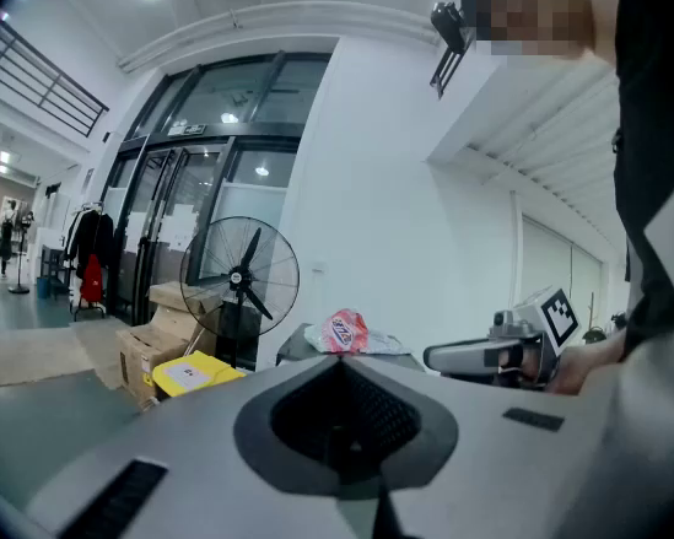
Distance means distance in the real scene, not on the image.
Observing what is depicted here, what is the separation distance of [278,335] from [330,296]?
20.48 inches

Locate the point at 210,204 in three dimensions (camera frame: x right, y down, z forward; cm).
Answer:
(-134.9, -69.5, 168.5)

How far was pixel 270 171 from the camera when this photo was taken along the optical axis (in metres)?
1.87

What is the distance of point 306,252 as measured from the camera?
1417 mm

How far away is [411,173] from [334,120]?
0.89 m

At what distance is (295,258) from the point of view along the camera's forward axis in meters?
1.20

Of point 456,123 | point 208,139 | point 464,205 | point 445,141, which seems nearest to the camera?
point 456,123

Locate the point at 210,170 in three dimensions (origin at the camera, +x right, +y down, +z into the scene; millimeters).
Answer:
(-1509, -1190, 1792)

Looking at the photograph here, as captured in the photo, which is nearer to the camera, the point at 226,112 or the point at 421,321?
the point at 421,321

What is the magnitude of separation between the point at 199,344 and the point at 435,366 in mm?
1635

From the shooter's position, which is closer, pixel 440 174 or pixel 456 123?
pixel 456 123

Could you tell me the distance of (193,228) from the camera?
172.1 centimetres

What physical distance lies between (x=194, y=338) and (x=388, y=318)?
1.51 metres

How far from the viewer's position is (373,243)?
1.43 meters

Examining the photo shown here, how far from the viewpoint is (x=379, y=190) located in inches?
56.95

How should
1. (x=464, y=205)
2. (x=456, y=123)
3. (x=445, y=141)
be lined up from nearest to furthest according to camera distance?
1. (x=456, y=123)
2. (x=445, y=141)
3. (x=464, y=205)

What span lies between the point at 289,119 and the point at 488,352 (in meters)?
2.67

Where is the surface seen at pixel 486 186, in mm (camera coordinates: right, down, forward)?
(1541, -854, 1503)

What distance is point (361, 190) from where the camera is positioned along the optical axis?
56.75 inches

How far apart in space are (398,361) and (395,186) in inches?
52.88

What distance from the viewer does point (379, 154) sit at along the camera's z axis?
1.46m

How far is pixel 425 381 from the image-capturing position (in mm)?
70

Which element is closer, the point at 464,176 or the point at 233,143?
the point at 464,176
